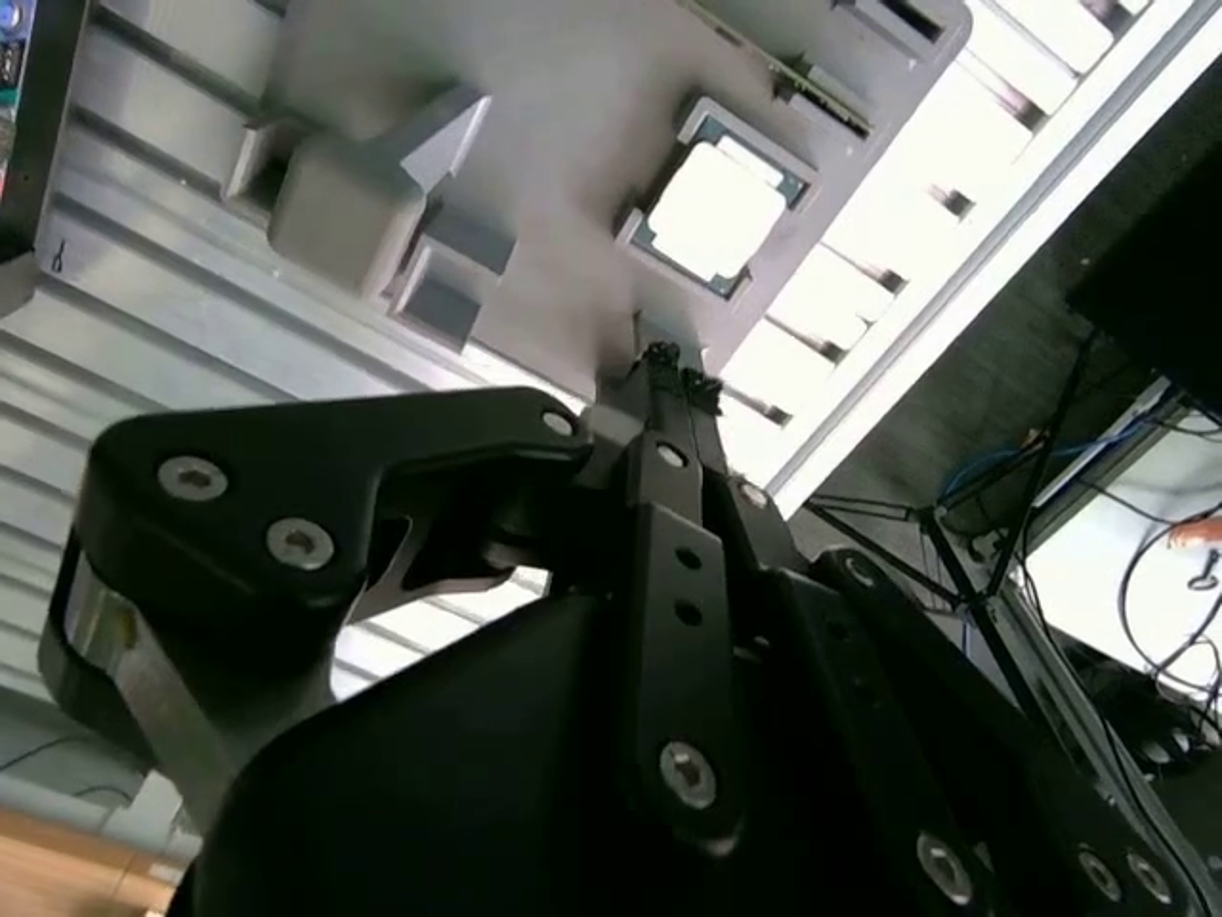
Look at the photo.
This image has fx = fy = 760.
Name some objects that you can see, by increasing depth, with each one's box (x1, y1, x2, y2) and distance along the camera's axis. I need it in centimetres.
1. gray plastic block: [267, 136, 426, 298], 17.2 cm
2. black monitor: [1069, 145, 1222, 416], 106.1 cm

